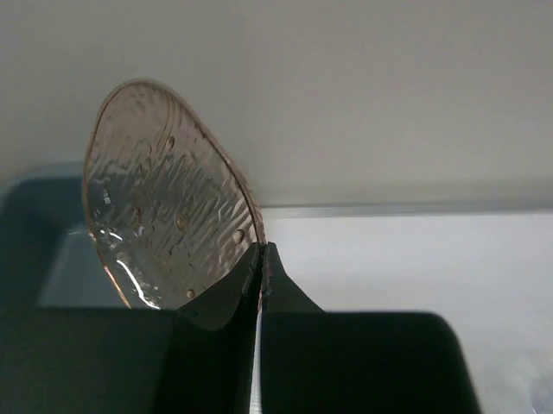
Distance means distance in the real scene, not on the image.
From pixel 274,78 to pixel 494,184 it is 0.409m.
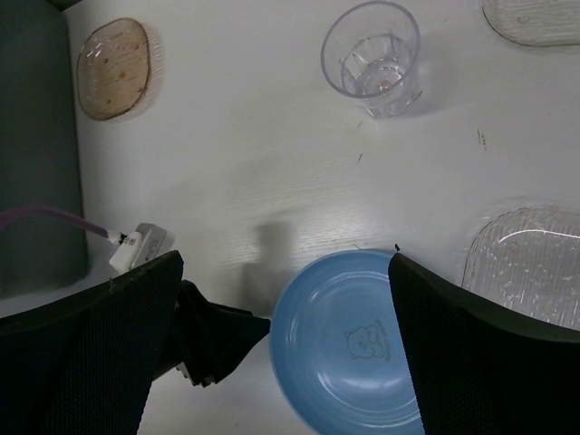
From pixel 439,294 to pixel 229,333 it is 0.283m.
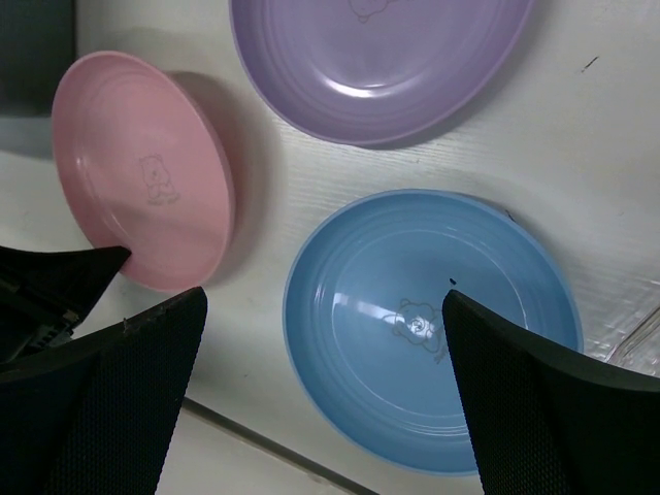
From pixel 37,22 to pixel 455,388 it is 0.447m.
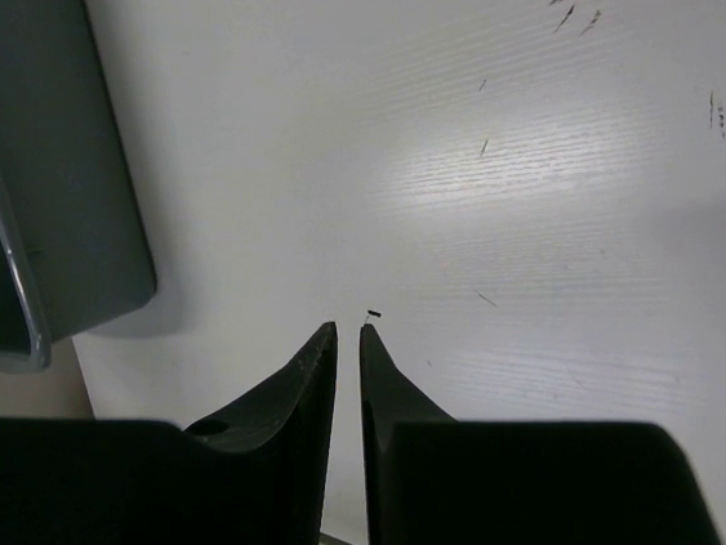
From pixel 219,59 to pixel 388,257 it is 0.231m.
